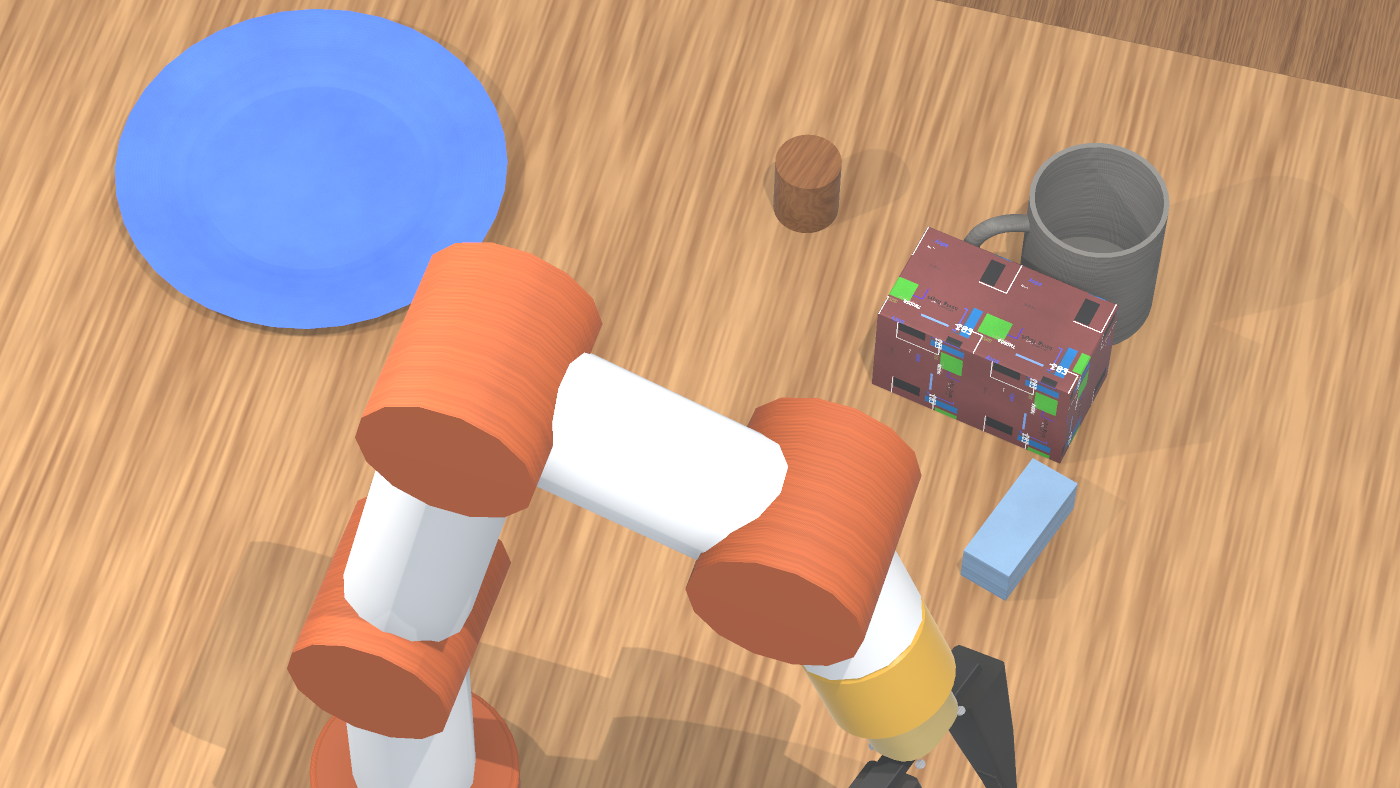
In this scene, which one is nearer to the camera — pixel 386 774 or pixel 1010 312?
pixel 386 774

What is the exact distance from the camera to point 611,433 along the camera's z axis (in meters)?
1.919

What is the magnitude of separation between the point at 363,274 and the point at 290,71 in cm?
15.3

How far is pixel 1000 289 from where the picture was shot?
240.2 centimetres

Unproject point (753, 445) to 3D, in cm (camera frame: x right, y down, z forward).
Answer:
(2.4, 2.3, 195.0)

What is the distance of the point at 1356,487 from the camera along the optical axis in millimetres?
2423

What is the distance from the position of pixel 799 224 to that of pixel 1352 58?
1.296 metres

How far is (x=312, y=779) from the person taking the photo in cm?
228.1

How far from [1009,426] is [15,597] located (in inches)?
21.99

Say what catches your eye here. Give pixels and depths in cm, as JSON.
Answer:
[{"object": "cylinder", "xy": [807, 183], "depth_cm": 247.5}, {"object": "box", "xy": [993, 344], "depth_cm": 238.3}]

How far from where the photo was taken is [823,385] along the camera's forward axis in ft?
8.054

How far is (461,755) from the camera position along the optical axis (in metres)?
2.236

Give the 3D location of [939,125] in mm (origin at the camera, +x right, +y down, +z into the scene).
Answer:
(141, -158, 2553)

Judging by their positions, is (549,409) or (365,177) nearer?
(549,409)

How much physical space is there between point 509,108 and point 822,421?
64.2 centimetres

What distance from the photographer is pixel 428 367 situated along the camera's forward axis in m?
1.890

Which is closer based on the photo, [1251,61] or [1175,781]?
[1175,781]

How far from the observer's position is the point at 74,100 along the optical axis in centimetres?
255.5
